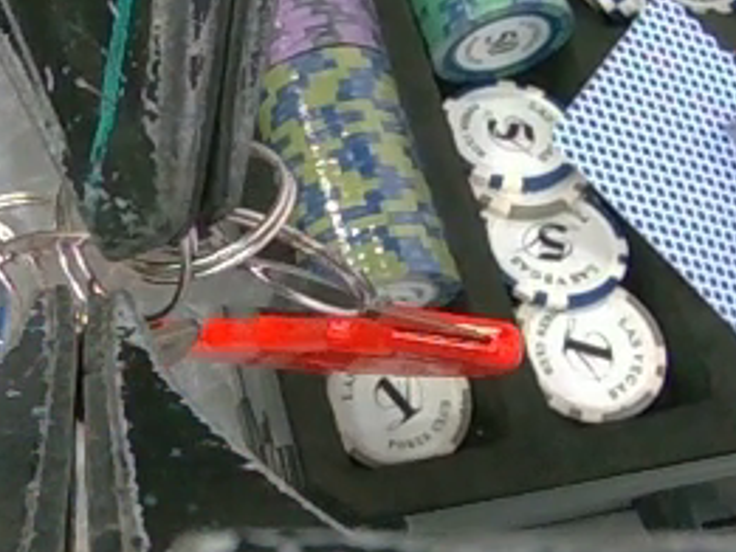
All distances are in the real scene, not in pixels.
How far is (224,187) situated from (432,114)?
0.686 feet

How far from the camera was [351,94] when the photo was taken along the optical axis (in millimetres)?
321

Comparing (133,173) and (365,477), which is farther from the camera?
(365,477)

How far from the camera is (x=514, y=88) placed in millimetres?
367

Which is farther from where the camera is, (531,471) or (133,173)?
(531,471)

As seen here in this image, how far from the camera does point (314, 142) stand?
1.039 ft

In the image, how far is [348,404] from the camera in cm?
32.7

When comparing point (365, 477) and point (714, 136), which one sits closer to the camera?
point (365, 477)

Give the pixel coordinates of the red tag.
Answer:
(359,339)

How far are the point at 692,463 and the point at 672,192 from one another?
6.8 cm

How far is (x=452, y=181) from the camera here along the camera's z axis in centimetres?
33.3

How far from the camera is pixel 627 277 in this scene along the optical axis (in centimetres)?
34.9

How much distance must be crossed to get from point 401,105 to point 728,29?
10.2cm

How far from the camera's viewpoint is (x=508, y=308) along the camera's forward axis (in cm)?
32.5

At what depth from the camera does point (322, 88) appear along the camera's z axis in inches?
12.63

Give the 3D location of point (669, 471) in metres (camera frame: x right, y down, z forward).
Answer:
(0.068, 0.045, 0.314)

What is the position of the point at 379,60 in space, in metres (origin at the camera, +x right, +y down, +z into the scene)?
(0.002, -0.058, 0.331)

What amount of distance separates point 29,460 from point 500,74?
0.961 feet
